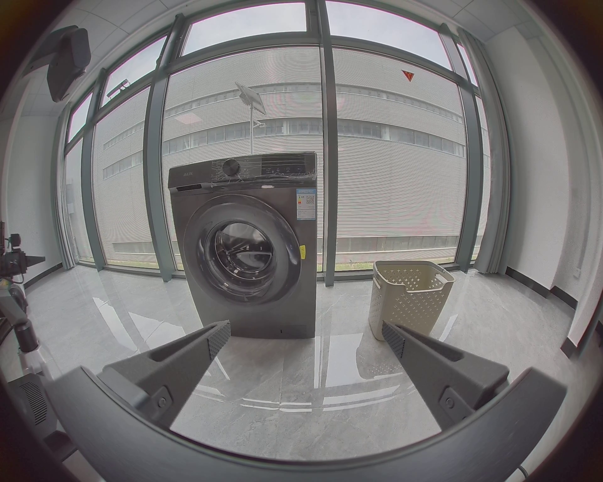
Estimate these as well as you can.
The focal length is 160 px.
[request] If you stretched a string from the washing machine located at [248, 241] straight to point [355, 148], how long would it be?
[reply] 38.7 inches
[request] the depth at the washing machine located at [248, 241]?
[reply] 25.0 inches
[request] camera to point [166, 275] distance pls
[reply] 48.0 inches
[request] From where this photo was taken, how far away is point [355, 148]?
[reply] 41.3 inches
[request] Where along the depth axis is point [369, 204], counting from the camera?
[reply] 45.7 inches
